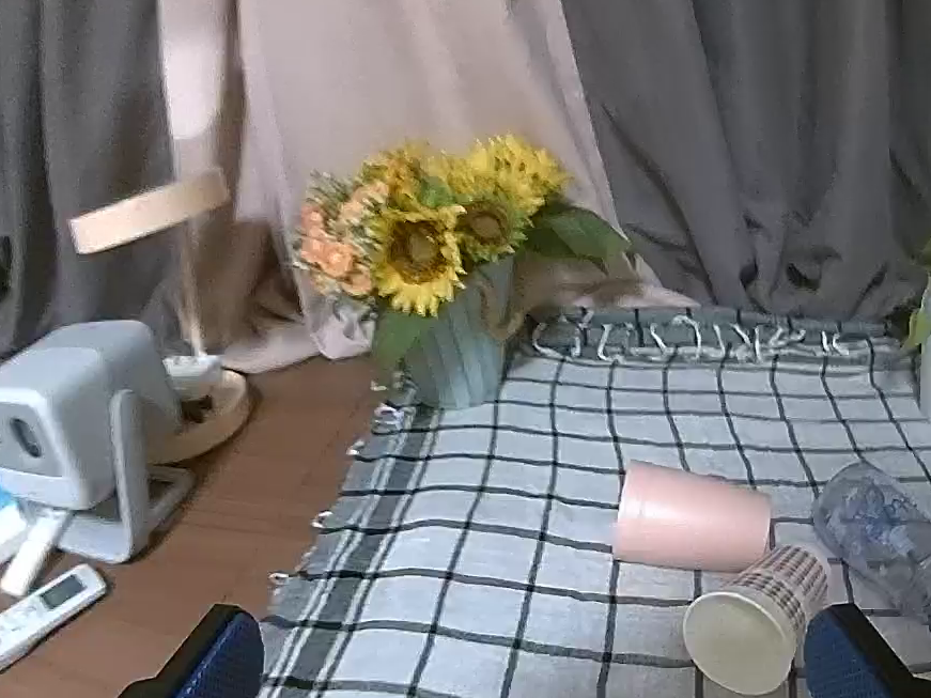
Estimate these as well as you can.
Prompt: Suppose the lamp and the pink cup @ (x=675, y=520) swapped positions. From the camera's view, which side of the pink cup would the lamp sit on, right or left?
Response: right

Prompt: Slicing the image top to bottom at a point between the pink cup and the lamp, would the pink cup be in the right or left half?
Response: right

